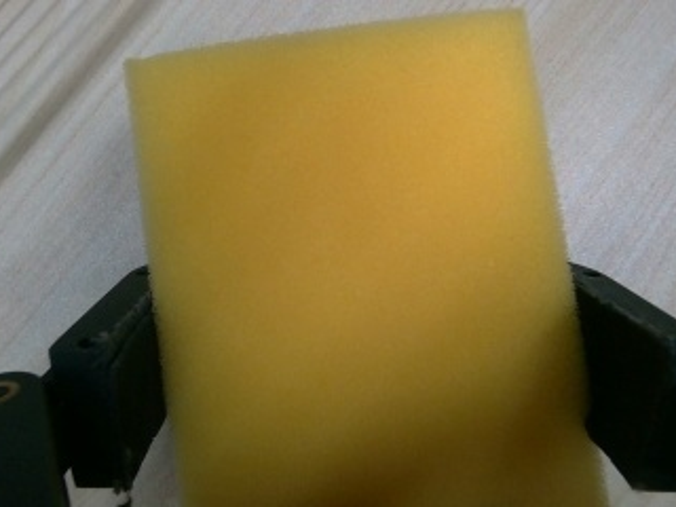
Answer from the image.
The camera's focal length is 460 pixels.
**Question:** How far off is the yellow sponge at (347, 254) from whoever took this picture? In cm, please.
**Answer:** 7.1 cm

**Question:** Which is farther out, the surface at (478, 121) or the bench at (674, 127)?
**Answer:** The bench at (674, 127)

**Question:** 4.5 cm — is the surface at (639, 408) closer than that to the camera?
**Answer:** No

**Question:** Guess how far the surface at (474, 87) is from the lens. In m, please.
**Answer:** 0.074 m

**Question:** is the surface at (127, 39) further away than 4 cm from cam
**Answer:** Yes

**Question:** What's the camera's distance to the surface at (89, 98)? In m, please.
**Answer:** 0.106 m

